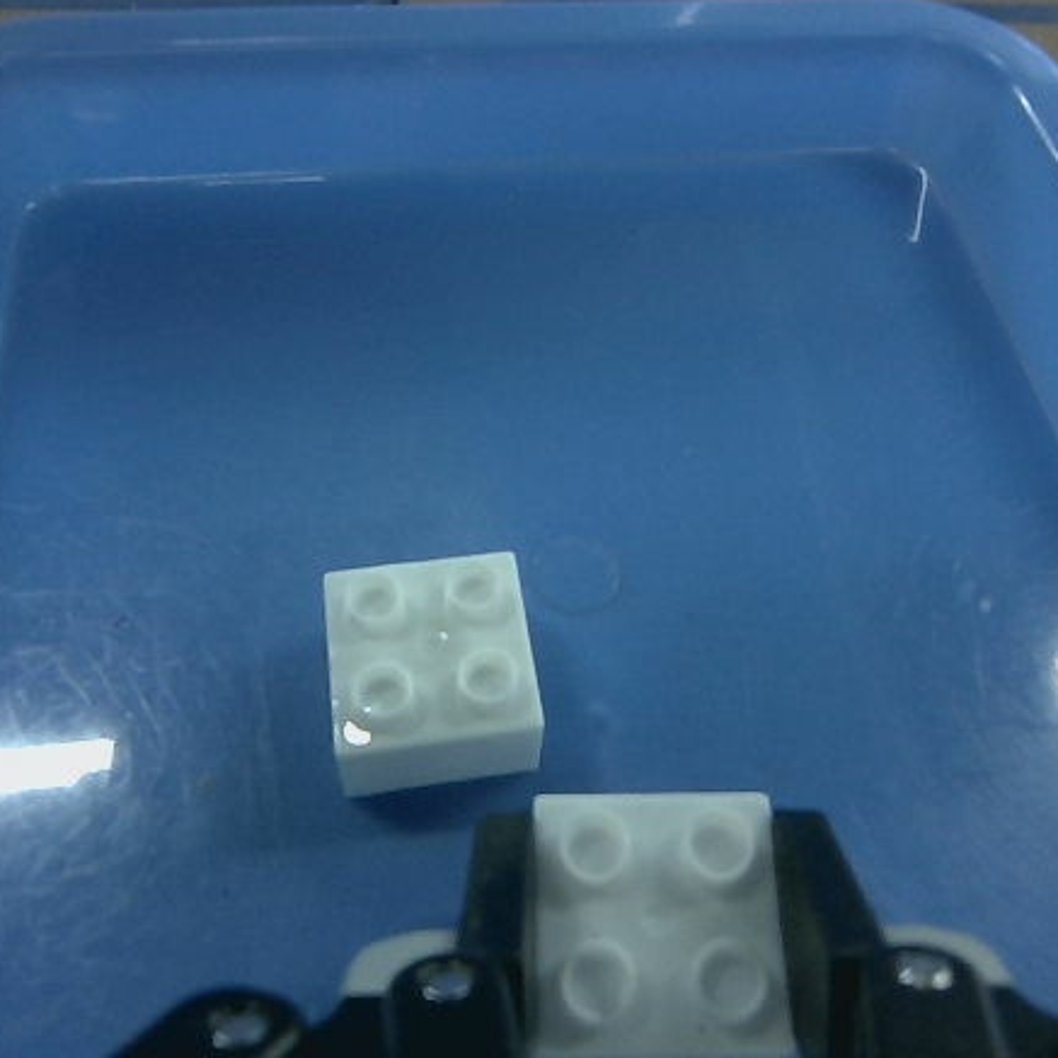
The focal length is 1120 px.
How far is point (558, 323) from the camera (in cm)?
24.7
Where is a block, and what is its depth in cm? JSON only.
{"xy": [432, 676], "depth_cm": 17.7}
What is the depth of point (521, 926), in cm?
12.2
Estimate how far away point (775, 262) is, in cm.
26.3
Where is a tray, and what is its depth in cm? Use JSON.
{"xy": [783, 318], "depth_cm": 25.3}
